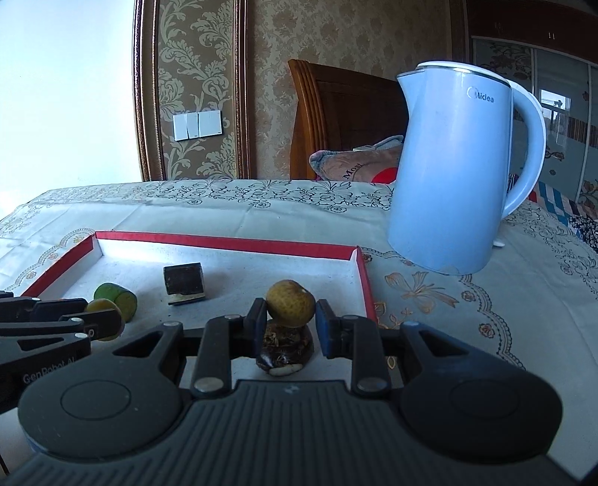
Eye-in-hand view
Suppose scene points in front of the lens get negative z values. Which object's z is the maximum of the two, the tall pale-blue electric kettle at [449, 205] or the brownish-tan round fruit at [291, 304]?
the brownish-tan round fruit

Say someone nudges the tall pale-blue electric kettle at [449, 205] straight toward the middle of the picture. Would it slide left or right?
left

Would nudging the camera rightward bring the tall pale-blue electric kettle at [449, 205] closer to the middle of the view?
yes

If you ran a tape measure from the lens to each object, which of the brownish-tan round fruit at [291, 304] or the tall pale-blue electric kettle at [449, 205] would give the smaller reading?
the brownish-tan round fruit

